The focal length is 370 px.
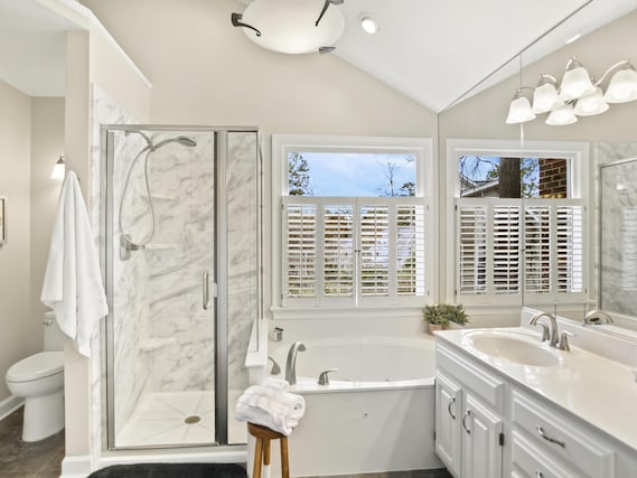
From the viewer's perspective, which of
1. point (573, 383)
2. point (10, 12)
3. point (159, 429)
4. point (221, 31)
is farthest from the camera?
point (221, 31)

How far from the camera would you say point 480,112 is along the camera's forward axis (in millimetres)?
2668

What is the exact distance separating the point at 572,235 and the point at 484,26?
133 centimetres

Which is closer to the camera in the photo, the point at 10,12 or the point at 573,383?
the point at 573,383

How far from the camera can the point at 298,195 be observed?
315 cm

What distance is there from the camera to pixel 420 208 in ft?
10.7

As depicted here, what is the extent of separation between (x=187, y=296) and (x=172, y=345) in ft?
1.18

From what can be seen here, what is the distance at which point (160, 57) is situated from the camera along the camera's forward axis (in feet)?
9.79

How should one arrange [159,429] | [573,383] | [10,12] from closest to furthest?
[573,383] < [10,12] < [159,429]

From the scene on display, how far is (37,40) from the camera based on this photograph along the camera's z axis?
2126mm

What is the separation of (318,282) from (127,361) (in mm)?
1509

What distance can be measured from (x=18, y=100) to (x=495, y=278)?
3916 millimetres

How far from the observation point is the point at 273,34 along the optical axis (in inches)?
80.7

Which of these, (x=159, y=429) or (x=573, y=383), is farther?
(x=159, y=429)

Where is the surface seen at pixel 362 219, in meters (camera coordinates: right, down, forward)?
(0.37, -0.16, 3.14)

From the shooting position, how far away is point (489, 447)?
5.41 ft

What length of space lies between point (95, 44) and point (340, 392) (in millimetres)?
2430

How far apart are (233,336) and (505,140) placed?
2.11 meters

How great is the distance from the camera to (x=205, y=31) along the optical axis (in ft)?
9.93

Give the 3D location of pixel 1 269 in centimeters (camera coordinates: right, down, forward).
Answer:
(-240, 23, 270)

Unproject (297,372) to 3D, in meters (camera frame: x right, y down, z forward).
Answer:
(-0.17, 1.05, 2.92)

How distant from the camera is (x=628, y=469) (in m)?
1.04

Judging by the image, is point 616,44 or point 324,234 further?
point 324,234
